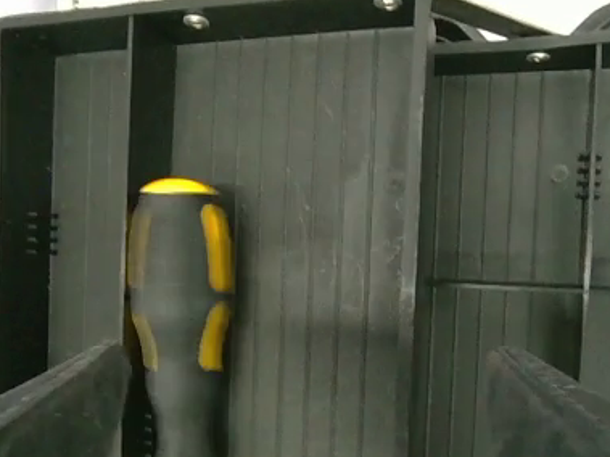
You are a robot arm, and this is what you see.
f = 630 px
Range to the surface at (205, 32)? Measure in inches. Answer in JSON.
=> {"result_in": 8.5}
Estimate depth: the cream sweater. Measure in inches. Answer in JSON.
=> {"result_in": null}
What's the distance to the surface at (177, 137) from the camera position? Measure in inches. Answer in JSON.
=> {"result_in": 8.9}
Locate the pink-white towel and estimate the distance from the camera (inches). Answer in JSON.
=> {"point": null, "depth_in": null}
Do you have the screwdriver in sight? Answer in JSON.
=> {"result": true}
